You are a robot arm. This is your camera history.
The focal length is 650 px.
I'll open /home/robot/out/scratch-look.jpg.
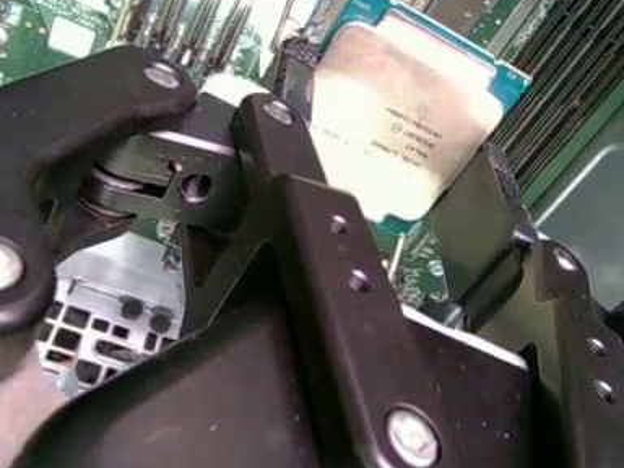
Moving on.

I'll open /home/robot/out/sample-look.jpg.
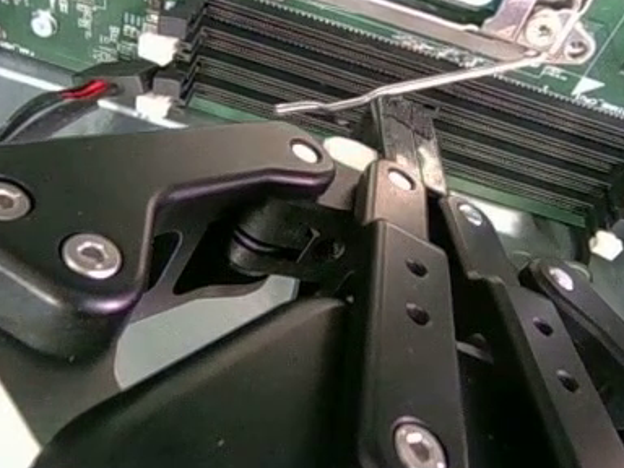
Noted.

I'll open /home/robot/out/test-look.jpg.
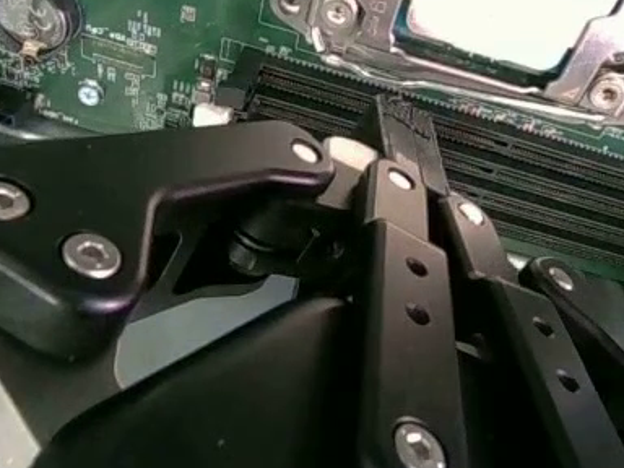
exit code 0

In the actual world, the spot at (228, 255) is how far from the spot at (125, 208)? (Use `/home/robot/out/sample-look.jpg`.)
About 33mm, straight-line.
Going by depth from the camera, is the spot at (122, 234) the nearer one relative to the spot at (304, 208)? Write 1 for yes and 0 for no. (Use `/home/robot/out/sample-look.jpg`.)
1
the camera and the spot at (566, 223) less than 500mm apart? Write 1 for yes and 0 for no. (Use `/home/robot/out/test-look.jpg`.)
1
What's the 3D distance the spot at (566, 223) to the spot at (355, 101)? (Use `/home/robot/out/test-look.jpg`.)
About 75mm, straight-line.
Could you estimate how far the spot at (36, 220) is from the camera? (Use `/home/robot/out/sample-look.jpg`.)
It's about 75mm away.
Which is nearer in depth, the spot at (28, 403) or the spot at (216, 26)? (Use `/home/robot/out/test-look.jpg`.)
That would be the spot at (28, 403).
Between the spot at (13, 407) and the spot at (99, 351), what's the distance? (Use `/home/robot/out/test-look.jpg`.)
~11mm
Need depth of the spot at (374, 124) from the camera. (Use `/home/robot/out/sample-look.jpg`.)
It's 146mm away.
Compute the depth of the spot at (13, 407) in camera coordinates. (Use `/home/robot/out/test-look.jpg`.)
Depth: 67mm.
